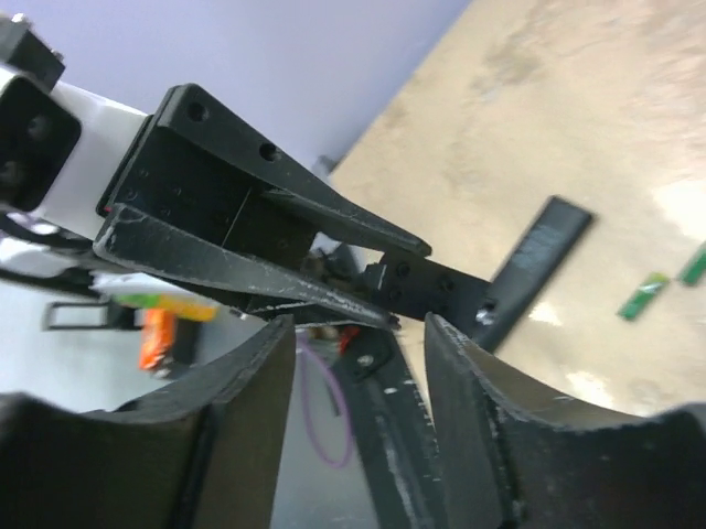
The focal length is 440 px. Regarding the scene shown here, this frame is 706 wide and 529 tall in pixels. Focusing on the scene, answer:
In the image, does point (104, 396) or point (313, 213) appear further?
point (104, 396)

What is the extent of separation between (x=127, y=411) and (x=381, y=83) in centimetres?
68.4

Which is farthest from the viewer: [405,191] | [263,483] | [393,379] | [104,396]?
[104,396]

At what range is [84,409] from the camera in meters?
2.190

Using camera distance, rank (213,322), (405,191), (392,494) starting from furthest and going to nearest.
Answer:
(213,322) > (405,191) > (392,494)

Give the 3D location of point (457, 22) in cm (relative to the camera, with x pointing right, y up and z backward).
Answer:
(13.2, 34.4, -59.5)

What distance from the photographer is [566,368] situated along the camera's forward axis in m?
0.368

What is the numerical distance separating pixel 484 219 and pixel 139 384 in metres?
2.501

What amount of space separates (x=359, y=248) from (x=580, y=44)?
1.152ft

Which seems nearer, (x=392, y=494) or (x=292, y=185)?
(x=292, y=185)

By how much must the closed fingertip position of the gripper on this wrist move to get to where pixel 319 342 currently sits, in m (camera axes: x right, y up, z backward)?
(-0.059, -0.083, -0.467)

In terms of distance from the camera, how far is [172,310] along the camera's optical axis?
32.79 inches

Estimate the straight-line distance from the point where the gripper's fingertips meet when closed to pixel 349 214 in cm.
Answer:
5.3

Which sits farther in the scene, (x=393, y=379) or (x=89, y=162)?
(x=393, y=379)

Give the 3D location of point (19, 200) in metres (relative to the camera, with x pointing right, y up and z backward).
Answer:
(-0.130, 0.027, -0.163)

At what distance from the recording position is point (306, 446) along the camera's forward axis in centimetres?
57.9

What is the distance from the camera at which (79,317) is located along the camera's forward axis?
2.354 meters

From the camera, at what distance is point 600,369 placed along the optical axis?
1.143 feet

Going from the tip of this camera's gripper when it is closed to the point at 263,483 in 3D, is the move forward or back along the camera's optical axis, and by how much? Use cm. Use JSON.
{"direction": "back", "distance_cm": 4.9}

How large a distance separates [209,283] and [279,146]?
1.892ft

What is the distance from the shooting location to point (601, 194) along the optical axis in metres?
0.385

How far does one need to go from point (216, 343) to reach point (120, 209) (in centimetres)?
73.0

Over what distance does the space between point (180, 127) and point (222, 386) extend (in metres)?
0.126

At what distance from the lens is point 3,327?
2.181 meters

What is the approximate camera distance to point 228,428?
0.246 ft

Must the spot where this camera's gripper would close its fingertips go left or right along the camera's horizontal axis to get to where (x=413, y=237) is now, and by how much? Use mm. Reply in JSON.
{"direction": "right", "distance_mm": 23}

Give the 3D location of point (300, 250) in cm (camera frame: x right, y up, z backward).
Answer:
(-3.2, 1.1, -22.7)
